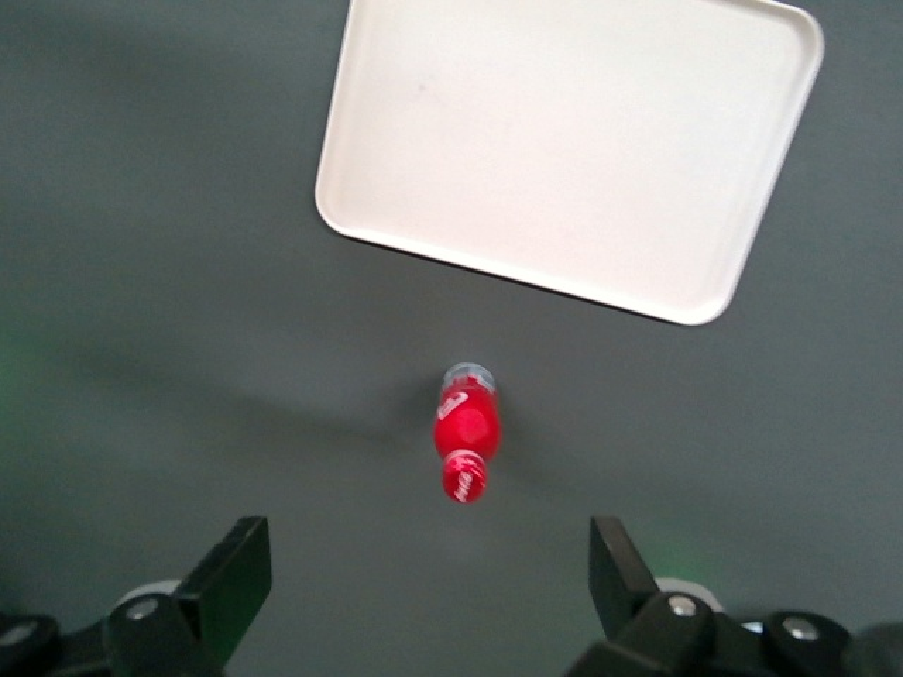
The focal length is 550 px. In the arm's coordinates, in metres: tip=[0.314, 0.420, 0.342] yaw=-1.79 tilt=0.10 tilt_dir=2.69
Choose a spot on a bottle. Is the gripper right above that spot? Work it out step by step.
Bottle: pixel (466, 430)
Spot straight below the gripper: (457, 311)
Offset right in the image ≈ 0.009 m
Offset up in the image ≈ -0.063 m
Image right, in the arm's axes = (cos(yaw), sin(yaw)) = (cos(-1.79), sin(-1.79)) = (-0.217, -0.976)
Image up, in the arm's axes = (-sin(yaw), cos(yaw)) = (0.976, -0.217)
Move = offset right * image right + offset up * image up = 0.009 * (-0.217, -0.976) + (-0.063) * (0.976, -0.217) = (-0.063, 0.005) m
Target = tip + move = (0.314, 0.420) + (-0.063, 0.005) = (0.251, 0.425) m
Length of the move = sqrt((-0.063)^2 + 0.005^2) = 0.063 m
Lined up (within 0.02 m)? 0.063 >= 0.02, so no
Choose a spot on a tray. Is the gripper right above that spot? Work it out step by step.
Tray: pixel (566, 148)
Spot straight below the gripper: (457, 311)
Offset right in the image ≈ 0.097 m
Offset up in the image ≈ 0.141 m
Image right, in the arm's axes = (cos(yaw), sin(yaw)) = (cos(-1.79), sin(-1.79)) = (-0.217, -0.976)
Image up, in the arm's axes = (-sin(yaw), cos(yaw)) = (0.976, -0.217)
Move = offset right * image right + offset up * image up = 0.097 * (-0.217, -0.976) + 0.141 * (0.976, -0.217) = (0.117, -0.125) m
Target = tip + move = (0.314, 0.420) + (0.117, -0.125) = (0.431, 0.295) m
Length of the move = sqrt(0.117^2 + (-0.125)^2) = 0.171 m
Lined up (within 0.02 m)? 0.171 >= 0.02, so no
